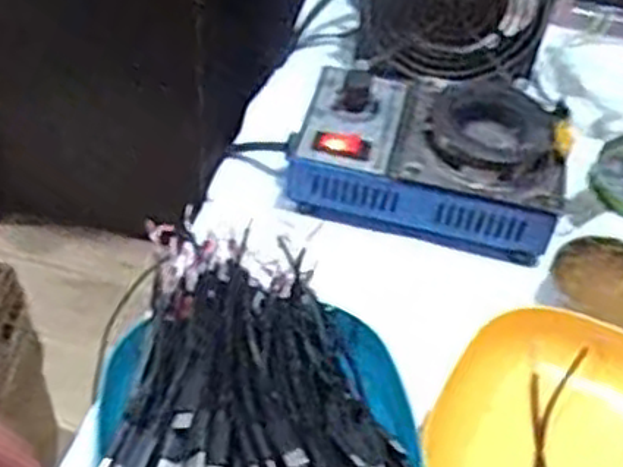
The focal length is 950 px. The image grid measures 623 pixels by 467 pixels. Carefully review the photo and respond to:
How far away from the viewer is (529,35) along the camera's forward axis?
0.612 metres

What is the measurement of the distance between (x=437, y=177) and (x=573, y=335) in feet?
0.365

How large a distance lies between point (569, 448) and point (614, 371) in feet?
0.161

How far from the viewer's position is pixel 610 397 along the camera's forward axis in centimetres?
46.7

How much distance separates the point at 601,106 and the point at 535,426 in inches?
10.00

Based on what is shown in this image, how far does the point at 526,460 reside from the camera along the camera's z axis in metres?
0.439

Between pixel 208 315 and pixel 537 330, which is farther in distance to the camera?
pixel 537 330

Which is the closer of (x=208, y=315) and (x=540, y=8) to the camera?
(x=208, y=315)

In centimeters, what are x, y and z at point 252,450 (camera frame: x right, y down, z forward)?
(-2.2, 8.1, 35.0)

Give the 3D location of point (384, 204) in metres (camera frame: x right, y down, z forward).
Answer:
(0.041, -0.016, 0.526)

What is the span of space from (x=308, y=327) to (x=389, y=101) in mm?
182

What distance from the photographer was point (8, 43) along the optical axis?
108.2 cm

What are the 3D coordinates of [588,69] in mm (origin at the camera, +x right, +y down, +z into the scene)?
(185, -110, 638)

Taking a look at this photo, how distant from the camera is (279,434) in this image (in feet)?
1.171

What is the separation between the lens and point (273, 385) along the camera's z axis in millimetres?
382

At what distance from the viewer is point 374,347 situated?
447 mm

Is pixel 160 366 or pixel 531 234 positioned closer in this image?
pixel 160 366

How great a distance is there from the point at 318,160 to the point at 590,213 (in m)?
0.173

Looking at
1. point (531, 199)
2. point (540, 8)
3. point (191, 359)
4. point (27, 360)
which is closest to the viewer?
point (191, 359)

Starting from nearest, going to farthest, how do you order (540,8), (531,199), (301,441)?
(301,441), (531,199), (540,8)

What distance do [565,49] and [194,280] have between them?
0.332 metres

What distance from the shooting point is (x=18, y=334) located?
0.823 meters

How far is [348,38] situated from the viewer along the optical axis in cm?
66.2
